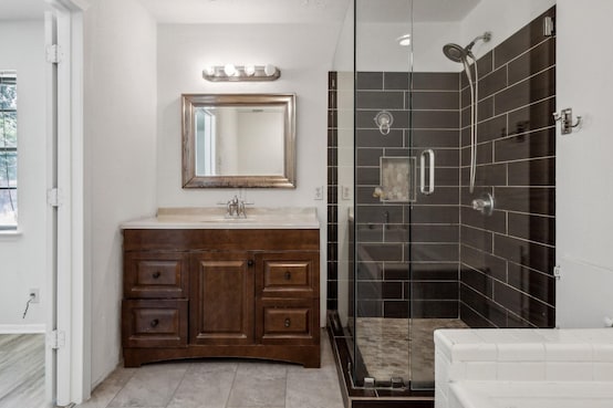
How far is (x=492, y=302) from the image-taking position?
199 centimetres

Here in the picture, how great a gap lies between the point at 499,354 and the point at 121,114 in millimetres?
2342

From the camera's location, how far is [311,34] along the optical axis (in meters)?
3.00

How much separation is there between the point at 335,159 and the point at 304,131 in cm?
34

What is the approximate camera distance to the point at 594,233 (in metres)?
1.47

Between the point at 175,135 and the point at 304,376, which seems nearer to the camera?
the point at 304,376

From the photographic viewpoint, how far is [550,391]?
3.53 feet

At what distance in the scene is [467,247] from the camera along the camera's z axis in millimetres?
1968

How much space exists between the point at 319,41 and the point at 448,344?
8.28ft

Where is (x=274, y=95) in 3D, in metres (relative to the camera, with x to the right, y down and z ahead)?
(-0.24, -0.84, 2.97)

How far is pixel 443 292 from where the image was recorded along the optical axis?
1968 mm

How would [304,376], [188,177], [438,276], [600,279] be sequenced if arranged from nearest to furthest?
[600,279], [438,276], [304,376], [188,177]

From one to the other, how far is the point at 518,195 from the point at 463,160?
309mm

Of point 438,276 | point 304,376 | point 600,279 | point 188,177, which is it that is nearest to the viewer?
point 600,279

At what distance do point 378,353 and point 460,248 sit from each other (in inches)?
26.9

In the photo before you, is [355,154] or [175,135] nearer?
[355,154]

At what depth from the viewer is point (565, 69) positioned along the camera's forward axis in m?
1.62

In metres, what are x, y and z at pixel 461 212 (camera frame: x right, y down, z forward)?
(0.76, 0.04, 1.92)

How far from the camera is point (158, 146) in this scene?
3.02 metres

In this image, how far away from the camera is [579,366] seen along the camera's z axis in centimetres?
112

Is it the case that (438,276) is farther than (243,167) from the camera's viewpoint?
No

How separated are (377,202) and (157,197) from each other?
6.01 feet

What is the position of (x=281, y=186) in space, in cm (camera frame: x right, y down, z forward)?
(-19, -14, 301)
